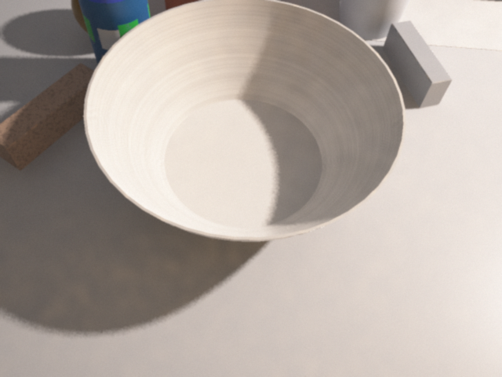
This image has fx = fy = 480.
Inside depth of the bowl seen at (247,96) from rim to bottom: 7 cm
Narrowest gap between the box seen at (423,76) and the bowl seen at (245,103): 8 cm
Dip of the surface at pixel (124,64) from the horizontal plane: 63°
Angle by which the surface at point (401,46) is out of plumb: 1°
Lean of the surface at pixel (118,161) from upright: 30°
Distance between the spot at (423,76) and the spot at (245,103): 16 cm
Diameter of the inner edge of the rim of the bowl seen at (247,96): 22 cm
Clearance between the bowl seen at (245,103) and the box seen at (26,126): 5 cm
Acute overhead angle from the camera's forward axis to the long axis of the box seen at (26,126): 31°
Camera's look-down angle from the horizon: 57°
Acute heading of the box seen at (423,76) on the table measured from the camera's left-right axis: 74°
